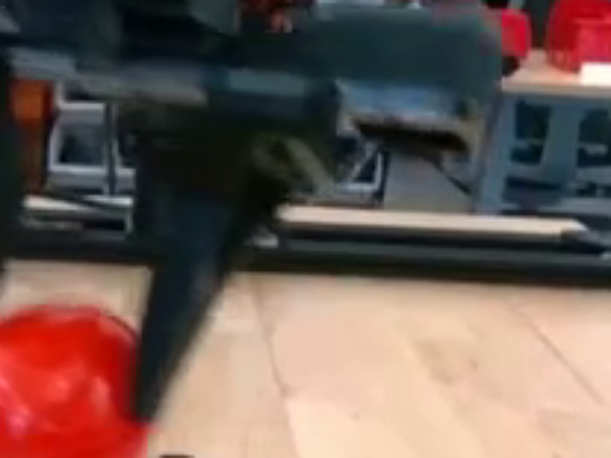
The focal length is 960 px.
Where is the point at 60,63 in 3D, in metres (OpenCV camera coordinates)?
(-0.061, -0.042, 0.237)

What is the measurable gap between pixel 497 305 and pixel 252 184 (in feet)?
1.76

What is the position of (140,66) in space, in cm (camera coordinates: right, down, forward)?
(-3.9, -3.9, 22.9)

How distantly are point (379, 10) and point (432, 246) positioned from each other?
614 millimetres

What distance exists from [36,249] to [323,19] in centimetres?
55.8

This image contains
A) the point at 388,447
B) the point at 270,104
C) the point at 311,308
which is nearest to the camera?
the point at 270,104

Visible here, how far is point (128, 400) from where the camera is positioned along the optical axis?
0.23 m

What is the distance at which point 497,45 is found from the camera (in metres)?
0.21

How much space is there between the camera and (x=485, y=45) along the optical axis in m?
0.21

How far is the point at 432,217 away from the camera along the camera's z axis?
910 millimetres

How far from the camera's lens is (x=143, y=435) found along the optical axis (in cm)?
24.0

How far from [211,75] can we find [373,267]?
0.56 m

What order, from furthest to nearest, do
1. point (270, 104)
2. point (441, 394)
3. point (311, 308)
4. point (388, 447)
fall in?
point (311, 308) → point (441, 394) → point (388, 447) → point (270, 104)

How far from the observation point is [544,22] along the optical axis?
3130mm

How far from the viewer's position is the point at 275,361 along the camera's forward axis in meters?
0.60

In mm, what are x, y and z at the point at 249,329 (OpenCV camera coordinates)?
(-38, 67, 645)

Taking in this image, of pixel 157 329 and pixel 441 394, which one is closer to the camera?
pixel 157 329

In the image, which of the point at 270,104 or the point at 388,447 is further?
the point at 388,447

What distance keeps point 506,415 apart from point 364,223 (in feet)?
1.04

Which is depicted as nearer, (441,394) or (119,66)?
(119,66)

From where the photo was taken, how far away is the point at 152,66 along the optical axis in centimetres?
22.9

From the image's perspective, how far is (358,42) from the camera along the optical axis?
8.41 inches

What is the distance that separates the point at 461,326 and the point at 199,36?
1.636ft
